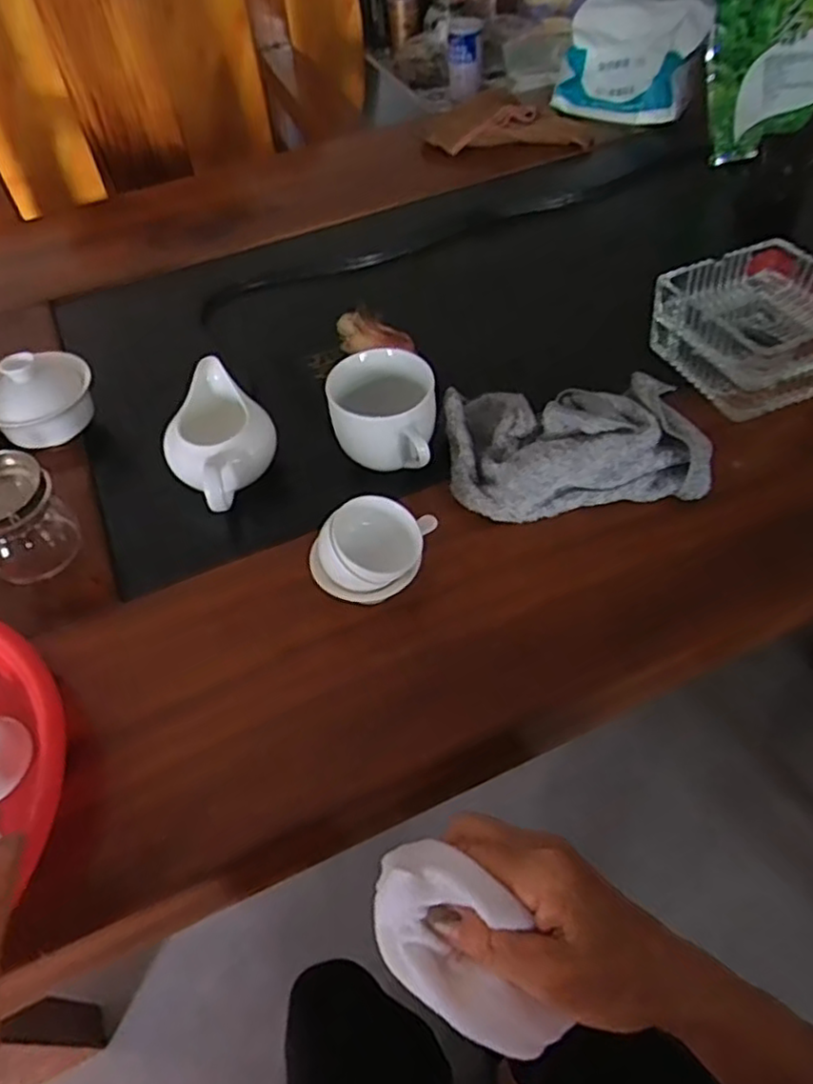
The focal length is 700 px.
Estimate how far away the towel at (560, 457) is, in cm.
49.8
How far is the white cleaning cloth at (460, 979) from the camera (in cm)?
30.2
